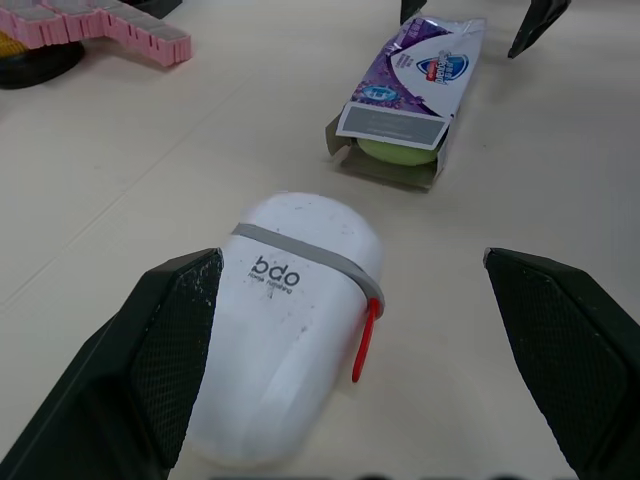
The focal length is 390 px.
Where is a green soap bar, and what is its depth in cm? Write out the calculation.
Pixel: (397, 150)
Edges: (362, 149), (434, 159)
Span in pixels = sqrt((434 - 362)^2 + (159 - 149)^2) = 73 px
Actual span ≈ 4.2 cm
Distance = focal length * actual span / span in pixels = 390 * 4.2 / 73 = 22.4 cm
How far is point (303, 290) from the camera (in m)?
0.143
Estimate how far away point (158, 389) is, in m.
0.065
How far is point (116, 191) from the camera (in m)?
0.246
